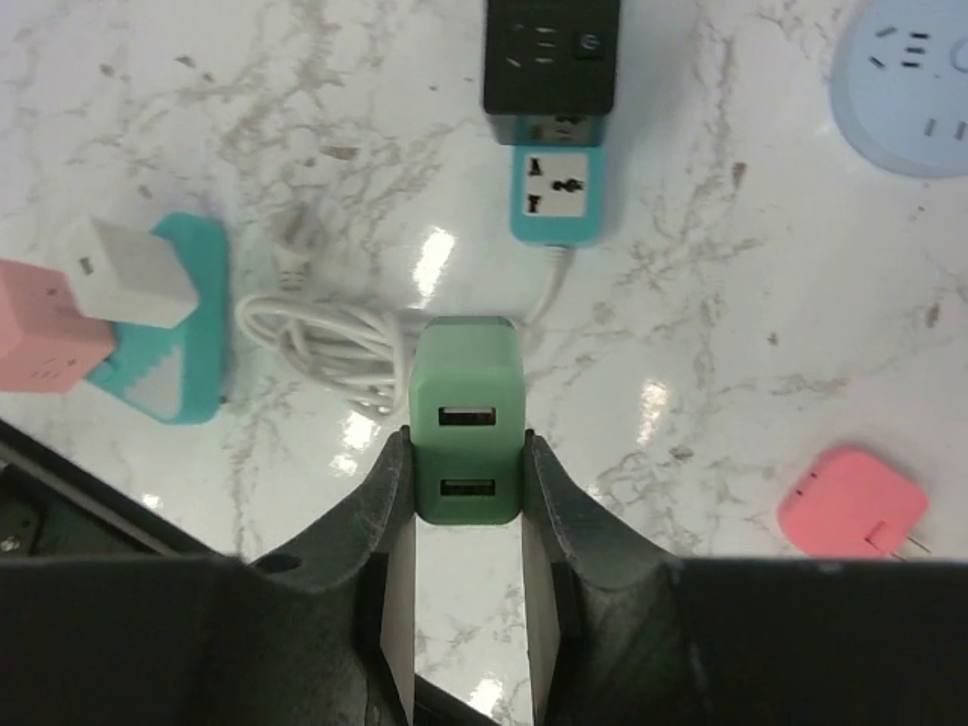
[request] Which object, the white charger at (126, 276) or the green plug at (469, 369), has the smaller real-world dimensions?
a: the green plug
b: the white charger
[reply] a
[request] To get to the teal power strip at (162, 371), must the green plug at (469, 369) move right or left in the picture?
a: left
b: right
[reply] a
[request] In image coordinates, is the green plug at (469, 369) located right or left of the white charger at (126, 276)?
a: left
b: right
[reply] b
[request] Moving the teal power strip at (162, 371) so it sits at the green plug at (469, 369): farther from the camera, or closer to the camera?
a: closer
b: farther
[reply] a
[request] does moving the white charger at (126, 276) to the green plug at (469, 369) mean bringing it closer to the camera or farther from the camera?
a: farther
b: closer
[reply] b
